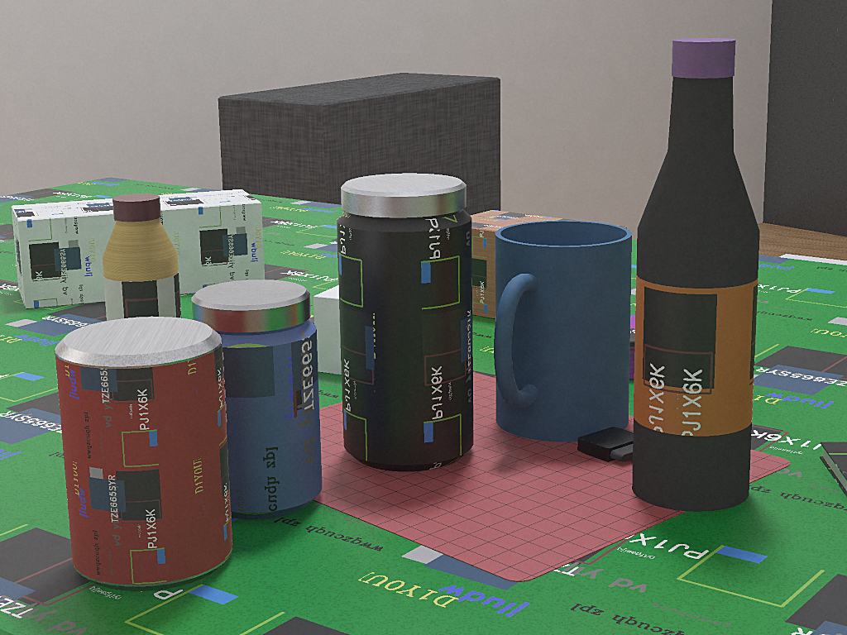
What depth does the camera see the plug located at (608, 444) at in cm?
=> roughly 80.8 cm
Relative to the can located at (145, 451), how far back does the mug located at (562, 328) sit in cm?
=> roughly 18.6 cm
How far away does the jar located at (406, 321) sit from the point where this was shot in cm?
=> roughly 76.8 cm
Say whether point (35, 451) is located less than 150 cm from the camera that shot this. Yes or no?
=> yes
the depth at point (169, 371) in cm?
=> roughly 63.0 cm
